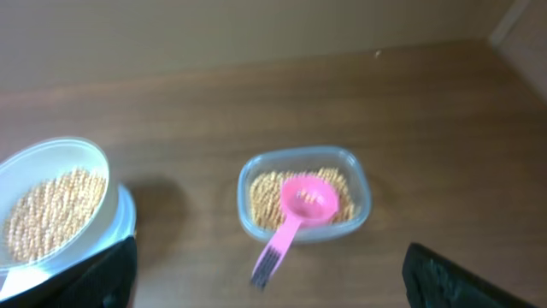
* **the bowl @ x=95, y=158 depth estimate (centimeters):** 38.3
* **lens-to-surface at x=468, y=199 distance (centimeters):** 40.1
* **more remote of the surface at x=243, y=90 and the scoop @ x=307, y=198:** surface at x=243, y=90
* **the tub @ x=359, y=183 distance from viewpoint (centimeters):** 35.0
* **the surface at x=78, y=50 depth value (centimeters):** 53.5
